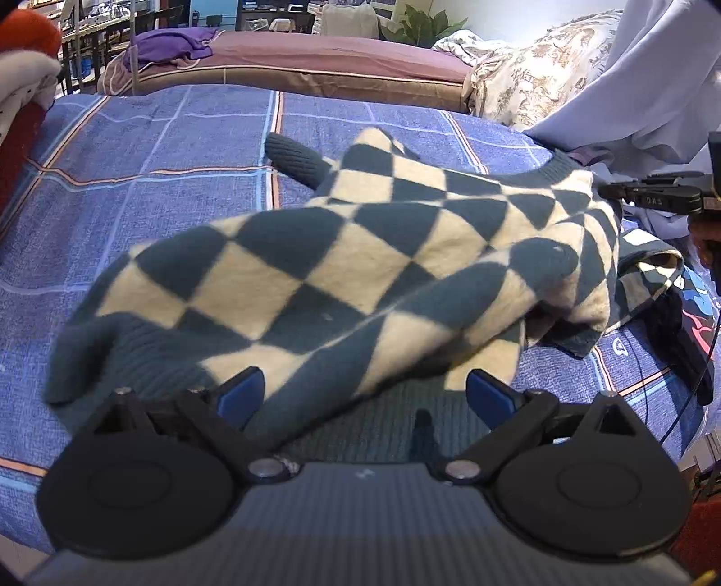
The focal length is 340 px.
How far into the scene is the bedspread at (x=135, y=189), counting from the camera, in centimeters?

29.4 cm

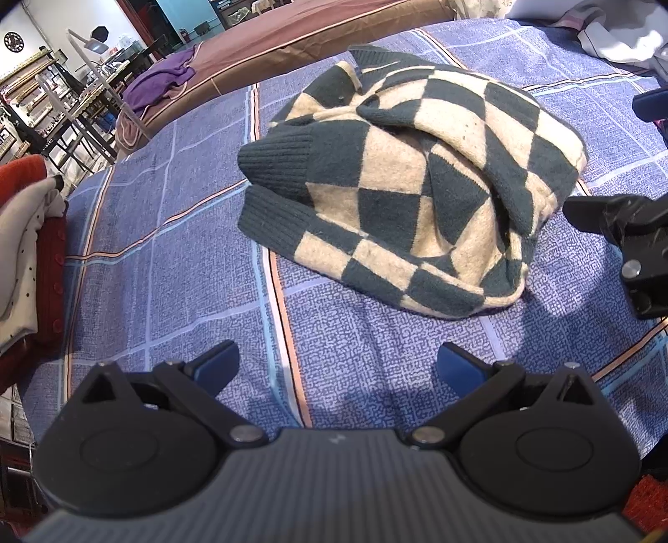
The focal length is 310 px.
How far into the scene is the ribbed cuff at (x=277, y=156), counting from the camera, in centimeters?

25.2 cm

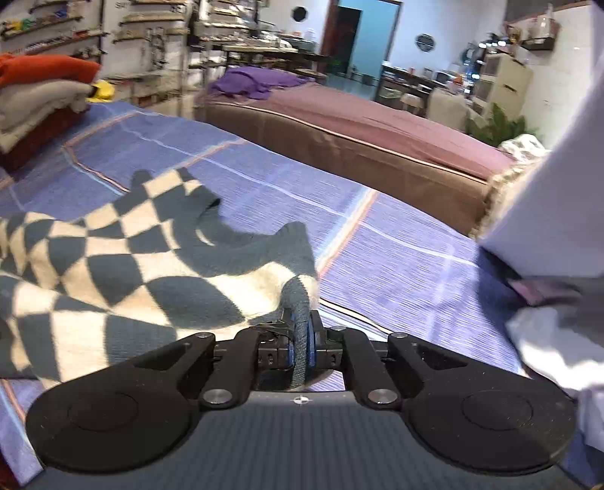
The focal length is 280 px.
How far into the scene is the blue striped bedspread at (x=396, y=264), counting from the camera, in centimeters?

34.3 cm

